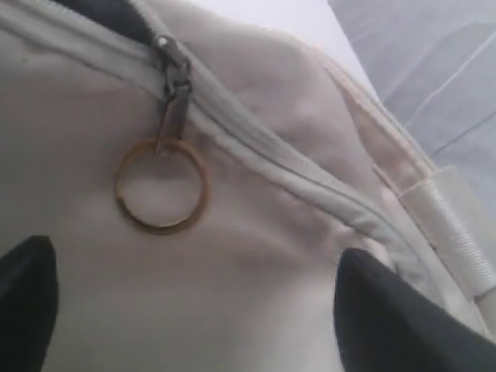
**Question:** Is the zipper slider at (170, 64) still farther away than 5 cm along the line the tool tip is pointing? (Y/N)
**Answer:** N.

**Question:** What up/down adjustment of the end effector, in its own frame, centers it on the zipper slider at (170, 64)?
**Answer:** Up by 4.6 cm.

